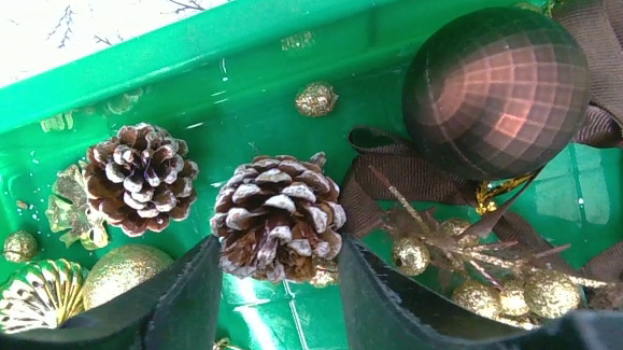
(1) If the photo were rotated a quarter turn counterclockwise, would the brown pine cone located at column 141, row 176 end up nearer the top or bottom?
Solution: bottom
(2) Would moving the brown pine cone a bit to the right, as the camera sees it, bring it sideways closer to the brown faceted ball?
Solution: yes
